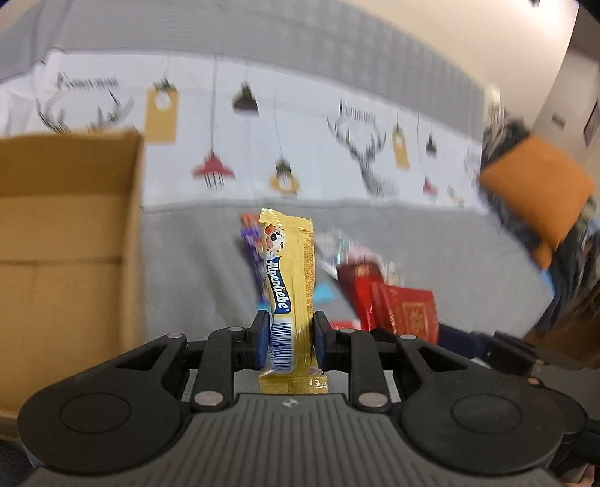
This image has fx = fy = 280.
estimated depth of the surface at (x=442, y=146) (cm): 81
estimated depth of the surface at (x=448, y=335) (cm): 19
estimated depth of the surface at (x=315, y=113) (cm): 58
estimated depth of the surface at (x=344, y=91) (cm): 60
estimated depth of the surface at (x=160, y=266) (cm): 33
